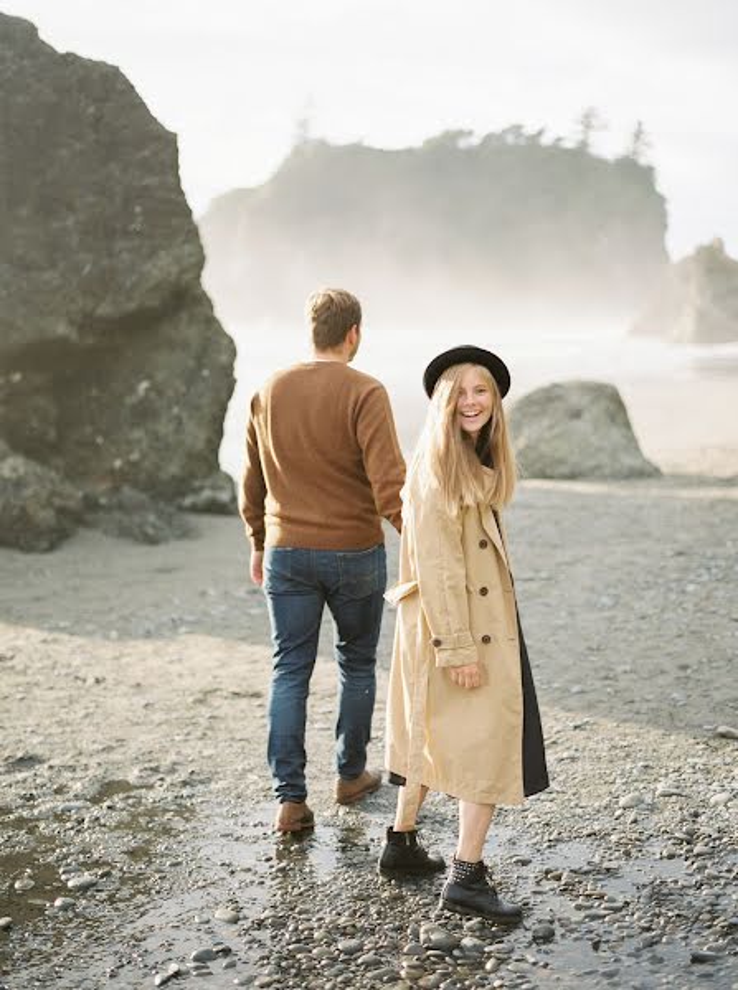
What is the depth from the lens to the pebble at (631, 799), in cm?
496.9
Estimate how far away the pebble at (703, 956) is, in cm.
367.6
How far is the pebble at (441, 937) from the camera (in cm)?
381.8
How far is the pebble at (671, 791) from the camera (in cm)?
506.2
